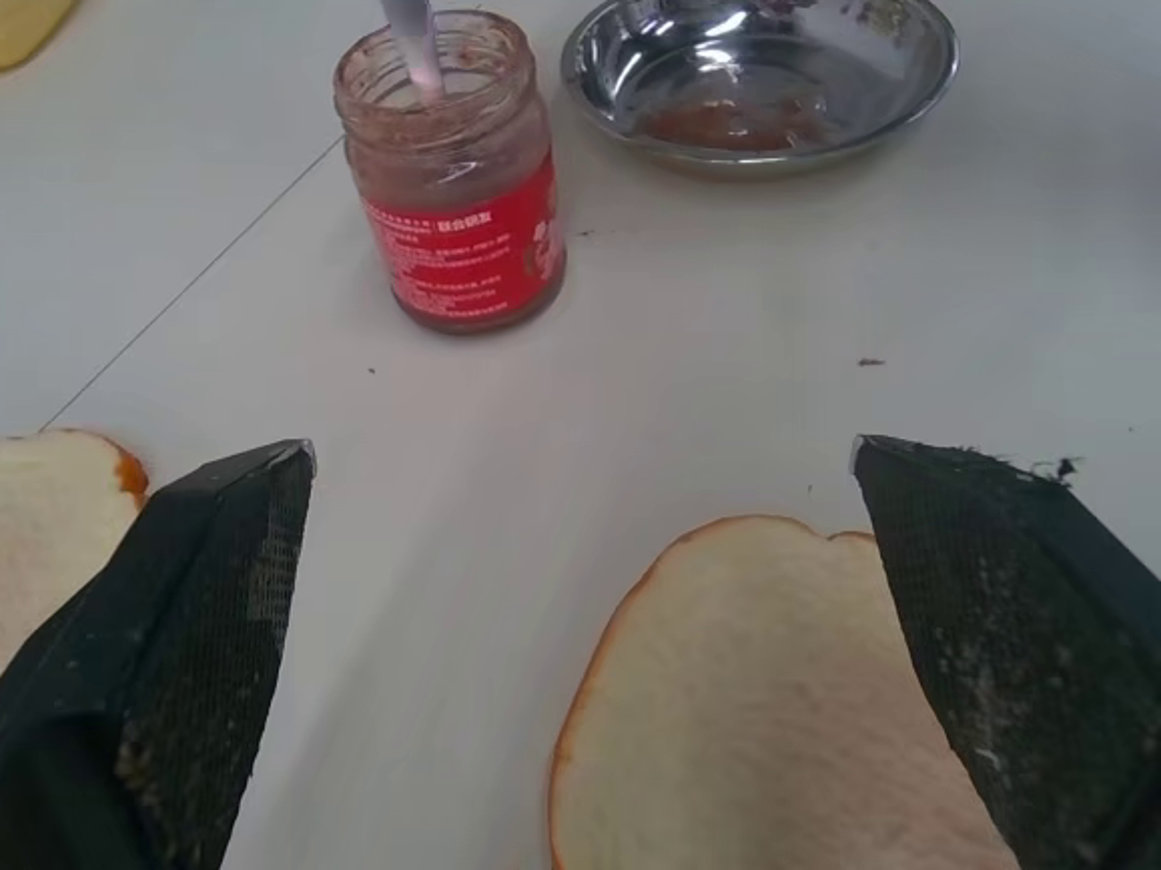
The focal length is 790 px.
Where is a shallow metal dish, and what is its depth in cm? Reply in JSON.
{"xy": [760, 59], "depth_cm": 31.5}
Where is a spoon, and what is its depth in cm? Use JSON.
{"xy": [404, 17], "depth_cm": 19.9}
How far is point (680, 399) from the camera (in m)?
0.221
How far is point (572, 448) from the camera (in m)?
0.216
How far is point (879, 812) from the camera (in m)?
0.141
